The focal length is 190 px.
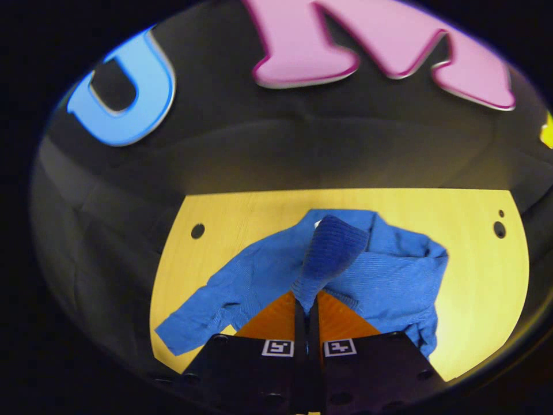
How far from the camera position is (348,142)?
27.0 centimetres

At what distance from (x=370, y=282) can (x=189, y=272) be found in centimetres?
46.5

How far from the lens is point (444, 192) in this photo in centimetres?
33.2

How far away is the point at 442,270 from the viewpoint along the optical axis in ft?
0.76

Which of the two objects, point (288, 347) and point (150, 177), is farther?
point (150, 177)

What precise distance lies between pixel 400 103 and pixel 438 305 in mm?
416

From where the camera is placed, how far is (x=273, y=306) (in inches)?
4.15

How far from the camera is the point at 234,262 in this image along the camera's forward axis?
0.42 metres

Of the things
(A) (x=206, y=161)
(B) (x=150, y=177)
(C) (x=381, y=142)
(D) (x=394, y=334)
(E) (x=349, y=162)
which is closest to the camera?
(D) (x=394, y=334)

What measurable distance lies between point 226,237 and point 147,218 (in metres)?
0.45

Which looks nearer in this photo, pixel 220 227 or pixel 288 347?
pixel 288 347

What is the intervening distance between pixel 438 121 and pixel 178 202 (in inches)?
31.33

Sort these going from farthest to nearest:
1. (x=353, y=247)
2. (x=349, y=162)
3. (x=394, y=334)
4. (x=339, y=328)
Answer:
(x=349, y=162) > (x=353, y=247) > (x=339, y=328) > (x=394, y=334)

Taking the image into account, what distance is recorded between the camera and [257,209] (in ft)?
1.64

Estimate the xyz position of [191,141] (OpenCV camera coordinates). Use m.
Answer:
(-0.165, -0.142, 0.306)

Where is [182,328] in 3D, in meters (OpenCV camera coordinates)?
(-0.275, 0.374, 0.356)

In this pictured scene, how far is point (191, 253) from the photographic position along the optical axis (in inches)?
19.54

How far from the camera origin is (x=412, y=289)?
9.63 inches

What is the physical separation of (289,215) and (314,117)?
0.930 feet

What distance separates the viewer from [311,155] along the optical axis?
0.33m

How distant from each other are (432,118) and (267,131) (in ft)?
0.85

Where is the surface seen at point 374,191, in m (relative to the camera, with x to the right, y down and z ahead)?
(0.242, -0.046, 0.408)

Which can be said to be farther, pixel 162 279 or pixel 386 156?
pixel 162 279
